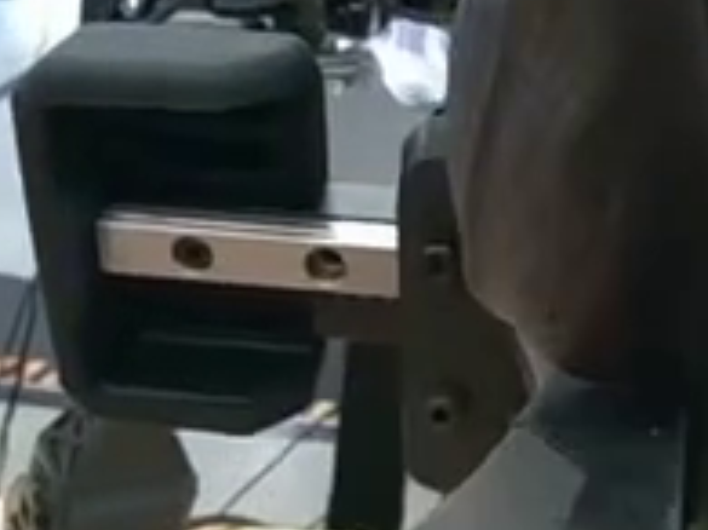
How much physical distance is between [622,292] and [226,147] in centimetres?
10.2

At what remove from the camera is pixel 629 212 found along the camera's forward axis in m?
0.082

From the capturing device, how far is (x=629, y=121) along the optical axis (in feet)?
0.264

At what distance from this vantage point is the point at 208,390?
19.2 centimetres

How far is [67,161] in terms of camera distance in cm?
18.0

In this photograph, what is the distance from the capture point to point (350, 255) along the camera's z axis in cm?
17.4

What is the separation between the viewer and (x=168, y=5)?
45.1cm

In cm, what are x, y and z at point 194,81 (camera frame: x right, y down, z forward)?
(-2.2, -2.6, 17.0)

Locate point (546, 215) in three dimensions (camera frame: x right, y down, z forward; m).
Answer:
(0.014, -0.004, 0.086)

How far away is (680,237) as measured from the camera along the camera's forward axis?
81mm

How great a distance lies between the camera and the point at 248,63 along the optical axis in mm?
171

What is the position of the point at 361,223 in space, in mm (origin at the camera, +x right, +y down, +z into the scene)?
(2, -6, 176)

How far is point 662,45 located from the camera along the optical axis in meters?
0.078
